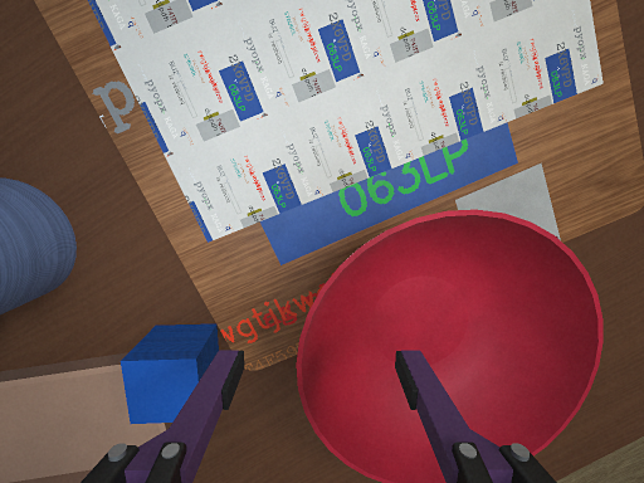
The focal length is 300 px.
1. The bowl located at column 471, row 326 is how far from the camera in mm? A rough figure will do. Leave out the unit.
240
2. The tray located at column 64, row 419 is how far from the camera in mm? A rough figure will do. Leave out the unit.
242
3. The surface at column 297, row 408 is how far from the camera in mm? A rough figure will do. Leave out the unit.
256
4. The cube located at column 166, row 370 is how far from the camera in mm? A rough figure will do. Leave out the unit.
189
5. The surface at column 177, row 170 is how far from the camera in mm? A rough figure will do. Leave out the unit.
207
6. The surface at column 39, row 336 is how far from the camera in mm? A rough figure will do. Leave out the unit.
229
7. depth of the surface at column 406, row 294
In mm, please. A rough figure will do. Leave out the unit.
232
